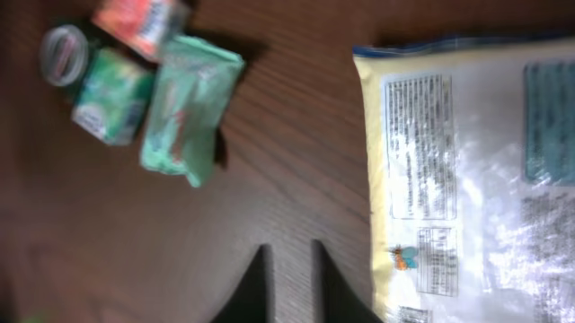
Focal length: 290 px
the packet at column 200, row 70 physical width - 54mm.
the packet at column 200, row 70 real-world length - 112mm.
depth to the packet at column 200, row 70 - 216mm.
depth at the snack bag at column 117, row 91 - 255mm.
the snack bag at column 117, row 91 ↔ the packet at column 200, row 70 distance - 94mm.
